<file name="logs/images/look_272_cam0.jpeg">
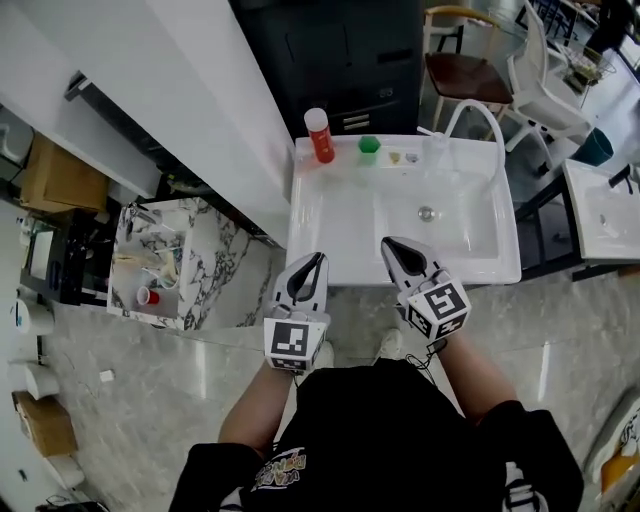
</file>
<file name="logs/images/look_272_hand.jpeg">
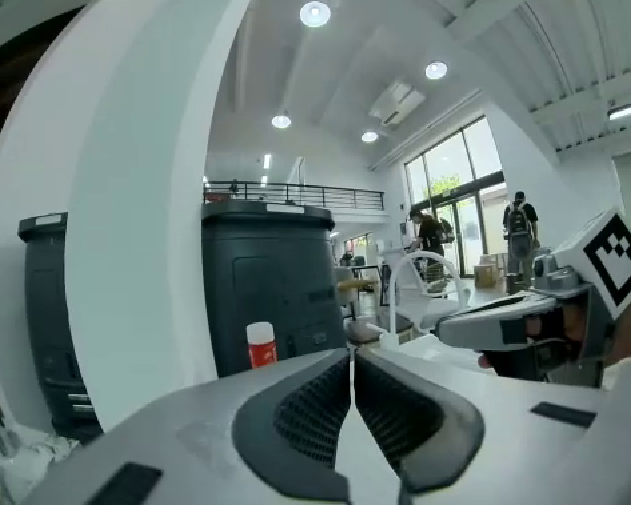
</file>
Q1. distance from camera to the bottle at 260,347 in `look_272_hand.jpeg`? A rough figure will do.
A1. Looks like 41 centimetres.

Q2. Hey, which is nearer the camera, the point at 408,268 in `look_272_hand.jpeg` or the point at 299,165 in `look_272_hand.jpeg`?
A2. I'd say the point at 408,268 in `look_272_hand.jpeg`.

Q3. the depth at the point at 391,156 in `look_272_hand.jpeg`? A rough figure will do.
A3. Depth: 612 centimetres.

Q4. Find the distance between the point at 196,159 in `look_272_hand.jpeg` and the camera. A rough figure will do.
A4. Estimated at 43 centimetres.

